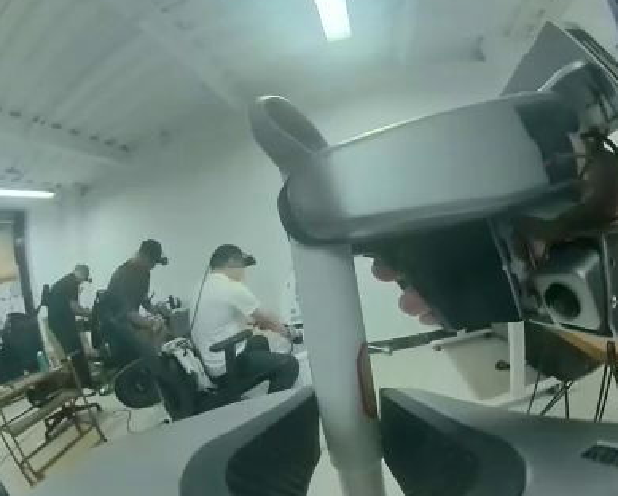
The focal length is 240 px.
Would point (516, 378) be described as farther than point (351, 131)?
No

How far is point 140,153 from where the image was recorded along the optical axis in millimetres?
2851

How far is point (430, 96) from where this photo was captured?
1937mm

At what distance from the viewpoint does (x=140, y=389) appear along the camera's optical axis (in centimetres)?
126.1

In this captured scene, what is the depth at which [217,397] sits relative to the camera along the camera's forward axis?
1.132 m

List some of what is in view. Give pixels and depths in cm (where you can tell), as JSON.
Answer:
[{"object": "white handle", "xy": [325, 342]}, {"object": "seated person", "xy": [231, 316], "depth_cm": 132.6}]

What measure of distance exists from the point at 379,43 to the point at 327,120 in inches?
37.26

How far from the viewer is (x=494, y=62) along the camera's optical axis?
165.3 centimetres

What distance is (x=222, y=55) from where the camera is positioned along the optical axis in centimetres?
183.6

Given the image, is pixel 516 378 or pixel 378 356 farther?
pixel 378 356

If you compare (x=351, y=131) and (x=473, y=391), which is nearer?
(x=473, y=391)

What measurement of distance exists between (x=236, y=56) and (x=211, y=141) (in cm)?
94.3

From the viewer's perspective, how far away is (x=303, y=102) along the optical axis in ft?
7.429

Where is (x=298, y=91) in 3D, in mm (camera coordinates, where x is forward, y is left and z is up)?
(2281, 145, 1611)

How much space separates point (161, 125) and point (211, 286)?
96.95 inches

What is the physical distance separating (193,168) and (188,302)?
149.5 cm

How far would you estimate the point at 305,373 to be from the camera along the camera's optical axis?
4.906 ft

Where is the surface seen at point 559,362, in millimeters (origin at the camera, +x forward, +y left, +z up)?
(835, -1404, -651)
